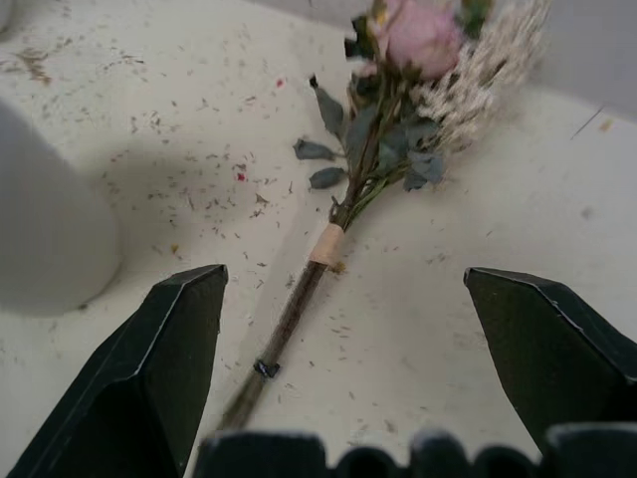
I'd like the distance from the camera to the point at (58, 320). About 214 millimetres.
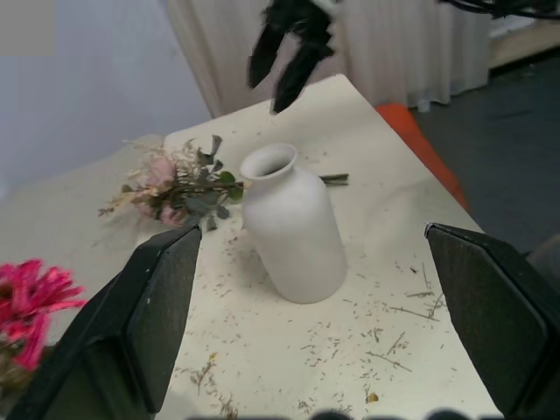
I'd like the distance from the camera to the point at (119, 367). About 62 millimetres.
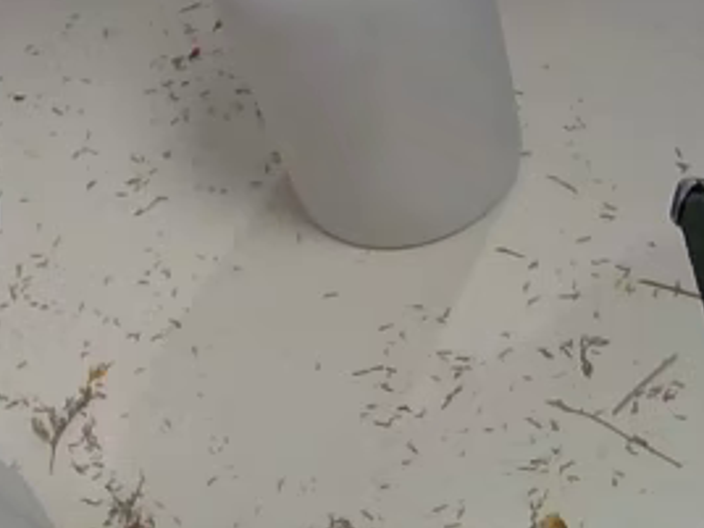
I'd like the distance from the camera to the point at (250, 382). About 305 millimetres.
